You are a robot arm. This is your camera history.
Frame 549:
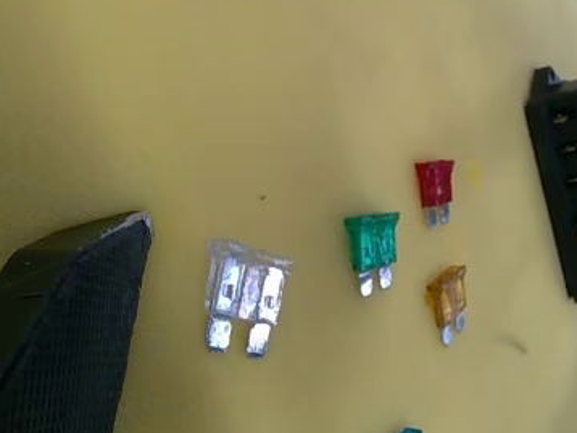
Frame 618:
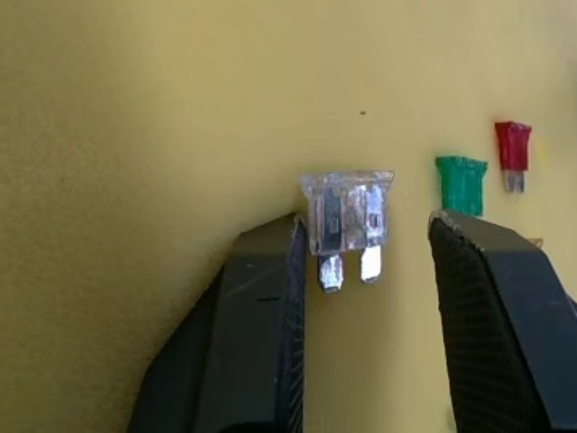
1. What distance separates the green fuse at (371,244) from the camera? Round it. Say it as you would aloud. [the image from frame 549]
Fifteen centimetres
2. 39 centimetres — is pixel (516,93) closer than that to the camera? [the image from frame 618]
Yes
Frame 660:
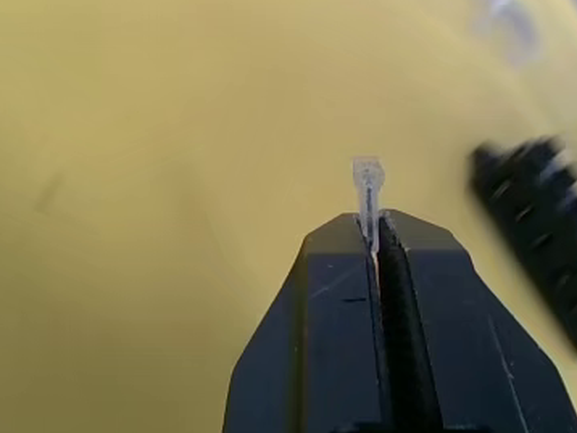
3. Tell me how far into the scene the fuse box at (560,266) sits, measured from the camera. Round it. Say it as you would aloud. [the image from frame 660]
Twenty-seven centimetres
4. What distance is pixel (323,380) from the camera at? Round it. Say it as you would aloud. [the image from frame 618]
Nine centimetres
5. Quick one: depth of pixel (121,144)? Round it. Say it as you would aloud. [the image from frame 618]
Seven centimetres
